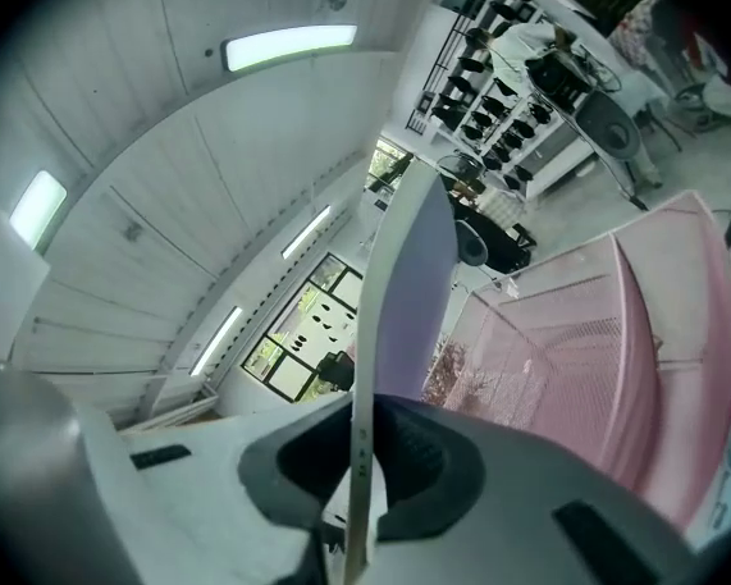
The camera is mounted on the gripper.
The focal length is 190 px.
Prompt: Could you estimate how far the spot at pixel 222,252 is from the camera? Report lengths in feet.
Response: 6.7

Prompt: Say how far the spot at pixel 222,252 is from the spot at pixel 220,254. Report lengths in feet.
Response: 0.1

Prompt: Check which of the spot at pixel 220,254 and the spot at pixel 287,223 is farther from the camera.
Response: spot at pixel 287,223

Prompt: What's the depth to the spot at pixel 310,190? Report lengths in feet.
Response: 9.5

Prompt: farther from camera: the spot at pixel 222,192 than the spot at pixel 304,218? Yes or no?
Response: No.

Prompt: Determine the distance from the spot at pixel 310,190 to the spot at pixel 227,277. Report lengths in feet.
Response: 6.0

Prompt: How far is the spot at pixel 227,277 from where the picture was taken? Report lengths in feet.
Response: 7.4

